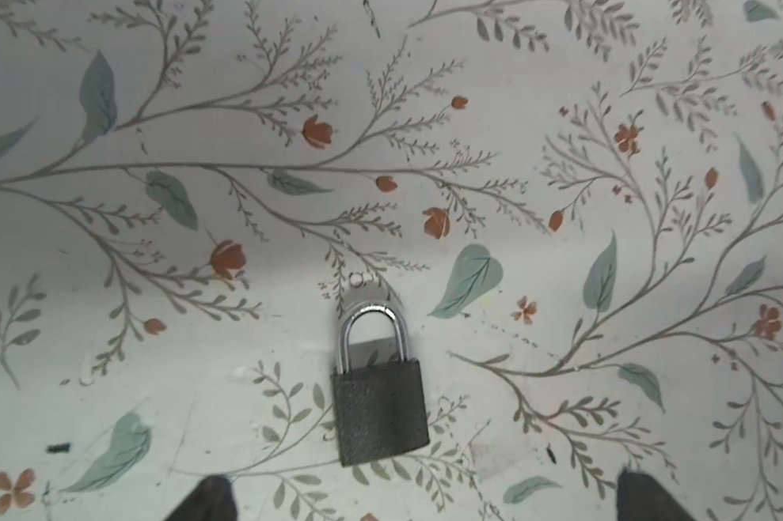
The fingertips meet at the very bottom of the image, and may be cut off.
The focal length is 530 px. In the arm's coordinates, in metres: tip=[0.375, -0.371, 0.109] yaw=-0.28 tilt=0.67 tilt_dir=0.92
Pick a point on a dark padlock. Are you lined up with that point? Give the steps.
Dark padlock: at (379, 402)
Spot straight below the gripper: (351, 401)
Gap right in the picture ≈ 0.009 m
Gap up in the picture ≈ 0.000 m
Picture right, in the arm's axes = (cos(yaw), sin(yaw)) = (cos(-0.28), sin(-0.28)) = (0.961, -0.276)
Picture up, in the arm's axes = (-sin(yaw), cos(yaw)) = (0.276, 0.961)
Move = gap right × picture right + gap up × picture up = 0.009 × (0.961, -0.276) + 0.000 × (0.276, 0.961) = (0.009, -0.002) m
Target = tip + move = (0.375, -0.371) + (0.009, -0.002) = (0.384, -0.373) m
Distance to move = √(0.009² + (-0.002)²) = 0.009 m
Lined up (within 0.02 m)? 0.009 < 0.02, so yes
